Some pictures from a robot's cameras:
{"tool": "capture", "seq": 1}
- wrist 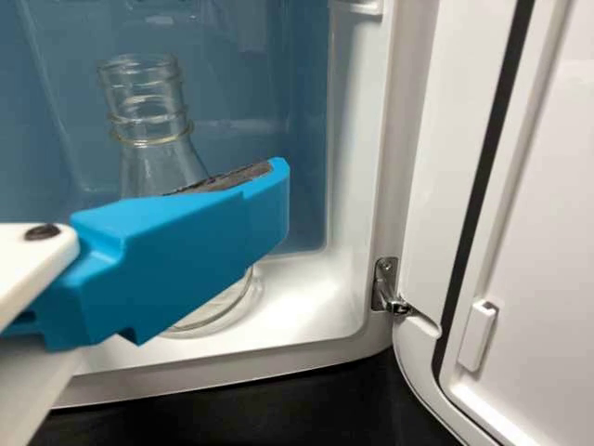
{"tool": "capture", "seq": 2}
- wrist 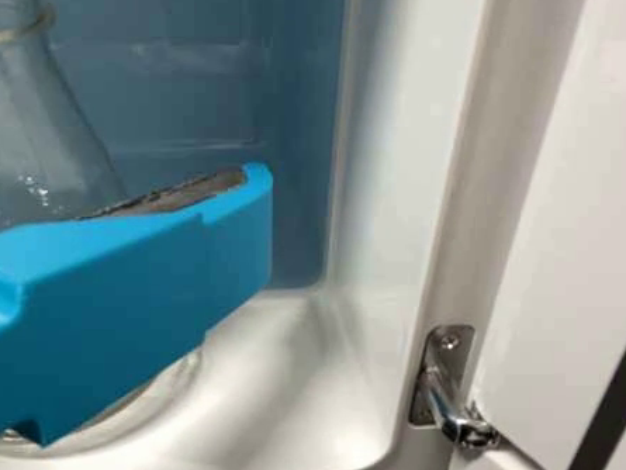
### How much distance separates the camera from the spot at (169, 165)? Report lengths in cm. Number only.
34.1

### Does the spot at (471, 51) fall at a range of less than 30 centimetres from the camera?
yes

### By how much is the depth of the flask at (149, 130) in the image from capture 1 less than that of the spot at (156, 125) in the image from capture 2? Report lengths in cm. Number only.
14.9

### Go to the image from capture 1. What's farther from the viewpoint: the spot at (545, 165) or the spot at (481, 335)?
spot at (481, 335)

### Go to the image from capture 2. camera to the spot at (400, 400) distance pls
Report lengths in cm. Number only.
16.2

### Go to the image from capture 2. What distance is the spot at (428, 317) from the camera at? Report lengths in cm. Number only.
14.9

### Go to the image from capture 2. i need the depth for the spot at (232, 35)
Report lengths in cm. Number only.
31.1

